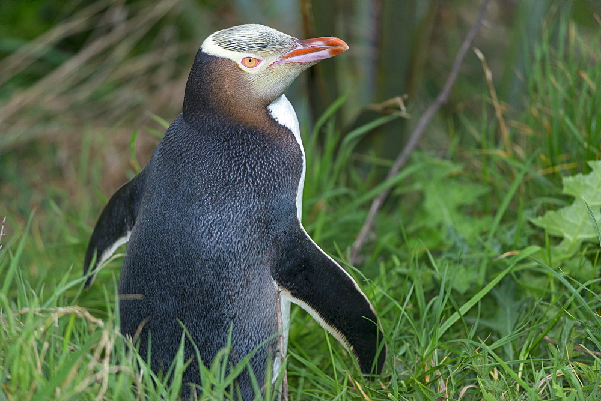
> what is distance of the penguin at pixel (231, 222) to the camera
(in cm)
The distance between the lens and the penguin at pixel (231, 222) is 99.8 centimeters.
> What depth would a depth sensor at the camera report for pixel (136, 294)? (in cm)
From the lens, pixel (136, 294) is about 101.8 centimeters away.
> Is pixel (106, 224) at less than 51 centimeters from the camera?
No.
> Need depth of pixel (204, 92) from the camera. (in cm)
Along the camera's viewing axis, pixel (204, 92) is 102.3 centimeters out.
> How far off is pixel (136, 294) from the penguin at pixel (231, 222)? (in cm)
Going straight from the penguin at pixel (231, 222) to pixel (136, 294) covers 14.0 centimeters.
